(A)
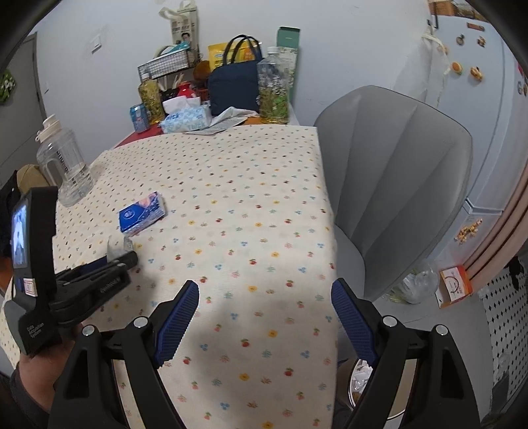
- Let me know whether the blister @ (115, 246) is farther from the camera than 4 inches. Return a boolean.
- true
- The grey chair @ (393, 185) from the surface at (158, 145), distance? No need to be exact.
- Around 25 inches, point to point.
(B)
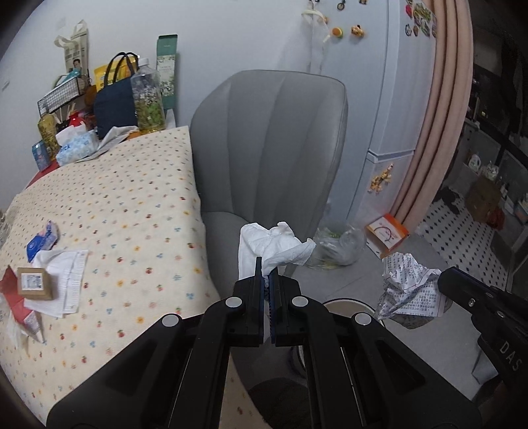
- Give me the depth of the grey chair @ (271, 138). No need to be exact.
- The camera is 20 inches from the grey chair @ (271, 138).
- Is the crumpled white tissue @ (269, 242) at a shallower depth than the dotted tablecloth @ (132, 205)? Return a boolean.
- true
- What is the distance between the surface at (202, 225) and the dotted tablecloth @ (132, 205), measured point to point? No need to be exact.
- About 4 inches apart.
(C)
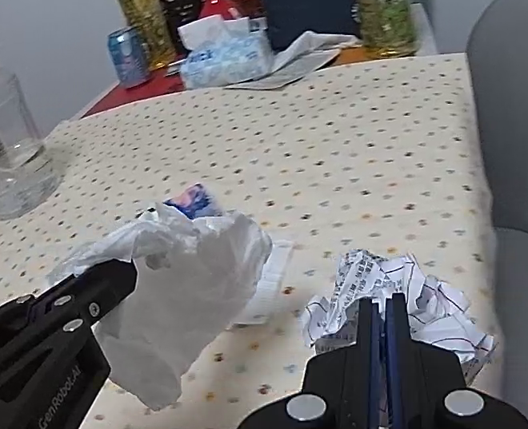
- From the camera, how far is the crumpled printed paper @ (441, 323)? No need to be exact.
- Depth: 5 inches.
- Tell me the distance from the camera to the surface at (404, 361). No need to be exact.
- 4 inches.
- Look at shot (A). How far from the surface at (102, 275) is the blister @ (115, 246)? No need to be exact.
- Best guess: 5 inches.
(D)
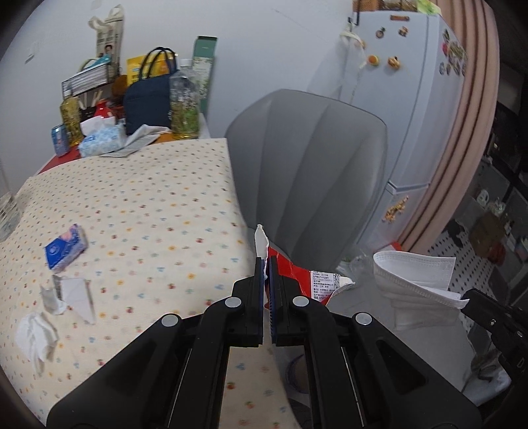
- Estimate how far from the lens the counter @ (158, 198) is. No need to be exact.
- Somewhere near 12 inches.
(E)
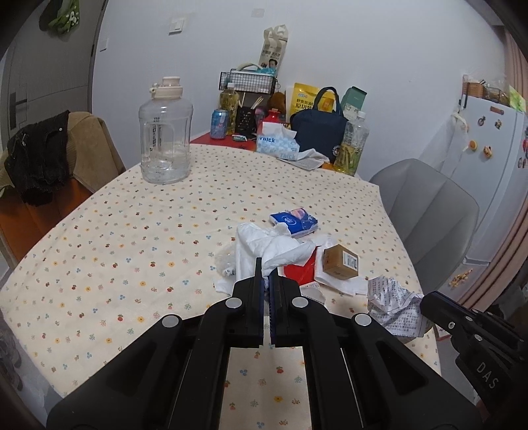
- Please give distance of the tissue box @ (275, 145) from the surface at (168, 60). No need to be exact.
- About 37 inches apart.
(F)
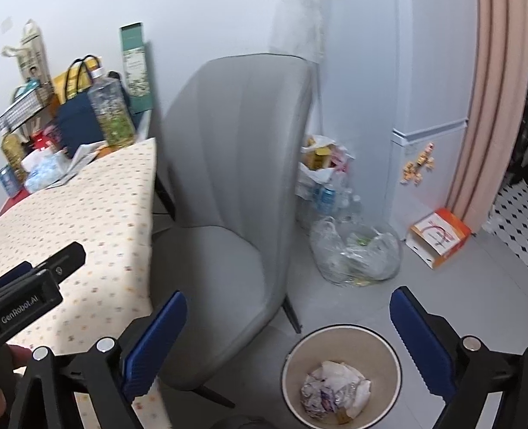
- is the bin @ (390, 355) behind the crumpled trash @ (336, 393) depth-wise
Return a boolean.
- false
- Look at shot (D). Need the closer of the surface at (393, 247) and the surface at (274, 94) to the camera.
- It's the surface at (274, 94).
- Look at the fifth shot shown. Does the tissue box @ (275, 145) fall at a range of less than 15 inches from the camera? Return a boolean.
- false
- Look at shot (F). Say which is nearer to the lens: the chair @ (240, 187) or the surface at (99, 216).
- I'd say the surface at (99, 216).
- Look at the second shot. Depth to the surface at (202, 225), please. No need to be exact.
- About 11 inches from the camera.
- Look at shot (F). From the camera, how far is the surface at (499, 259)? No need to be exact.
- The depth is 36 inches.
